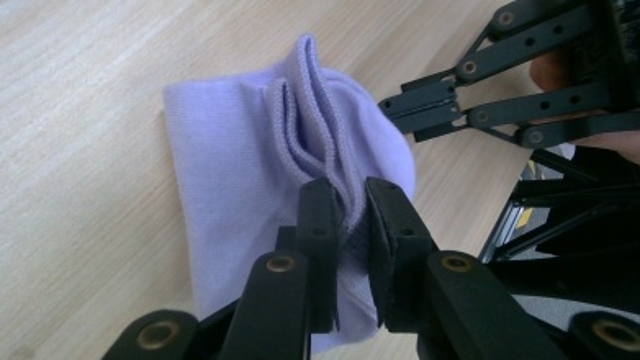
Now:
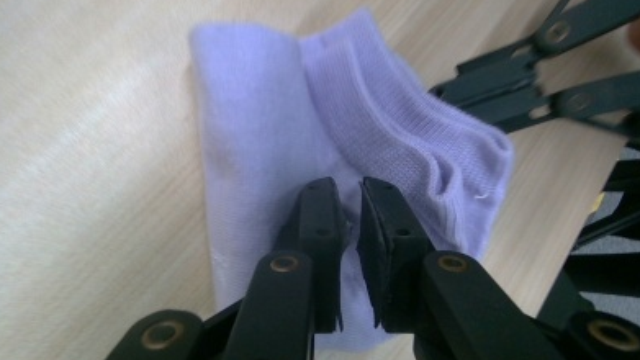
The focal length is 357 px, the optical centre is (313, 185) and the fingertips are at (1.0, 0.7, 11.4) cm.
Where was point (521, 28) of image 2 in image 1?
[452, 61]
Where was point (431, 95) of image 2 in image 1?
[378, 107]
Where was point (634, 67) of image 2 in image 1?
[529, 92]
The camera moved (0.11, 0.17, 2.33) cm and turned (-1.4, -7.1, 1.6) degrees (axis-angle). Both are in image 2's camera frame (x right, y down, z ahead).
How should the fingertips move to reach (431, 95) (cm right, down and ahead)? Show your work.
Match in image 1: (378, 107)
Lens distortion: small
Without the rotation = (378, 107) rotated by (1.4, 7.1, -1.6) degrees = (423, 93)
Disparity in x = 423 − 431 = -8 px, too small to triangulate
Depth by eye ≈ 11.9 cm
Right of the camera = (x − centre x) × depth / focal length = (431 − 313) × 11.9 / 357 = 3.9 cm
Down from the camera = (y − centre y) × depth / focal length = (95 − 185) × 11.9 / 357 = -3.0 cm
Offset = (right, down, depth) − fingertips = (3.9, -3.0, 11.9) − (1.0, 0.7, 11.4) = (2.9, -3.7, 0.5) cm
If I closed now, would that point be between the fingertips? no
